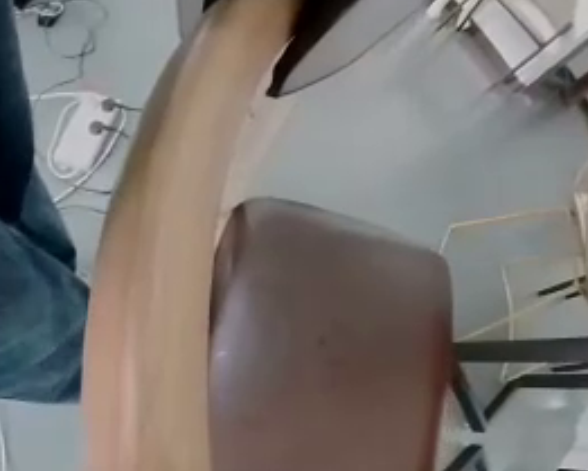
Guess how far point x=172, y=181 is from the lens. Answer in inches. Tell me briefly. Measured from the camera, point x=172, y=181 is 3.4 inches away.
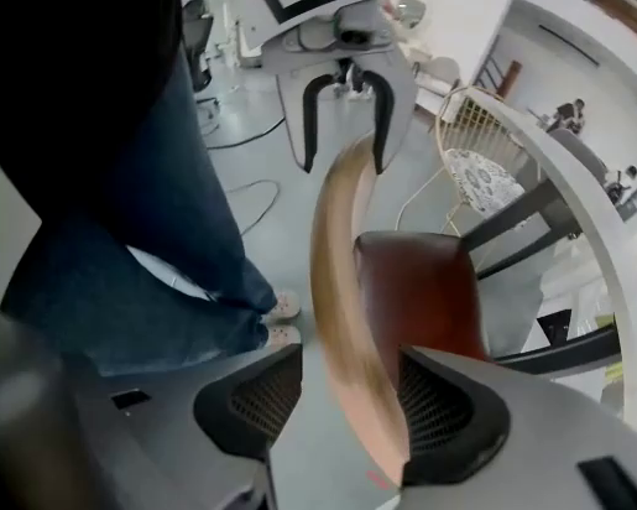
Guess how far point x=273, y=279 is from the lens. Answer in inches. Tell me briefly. Measured from the camera, point x=273, y=279 is 33.0 inches away.
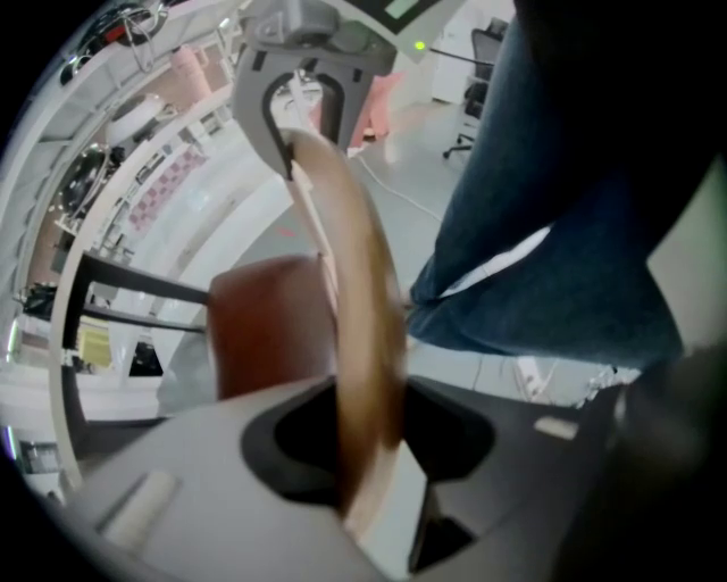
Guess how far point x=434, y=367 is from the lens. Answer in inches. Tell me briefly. Measured from the camera, point x=434, y=367 is 26.3 inches away.
